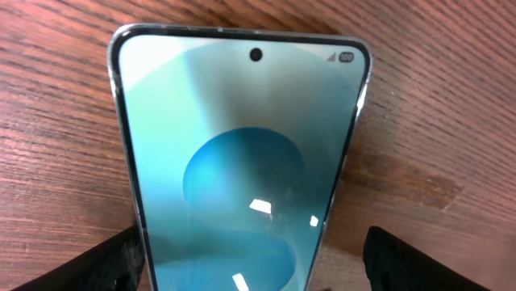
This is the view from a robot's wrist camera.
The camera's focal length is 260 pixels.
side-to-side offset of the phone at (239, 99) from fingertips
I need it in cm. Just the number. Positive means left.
0.4
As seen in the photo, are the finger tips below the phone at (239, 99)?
yes
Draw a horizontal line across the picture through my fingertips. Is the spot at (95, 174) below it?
no
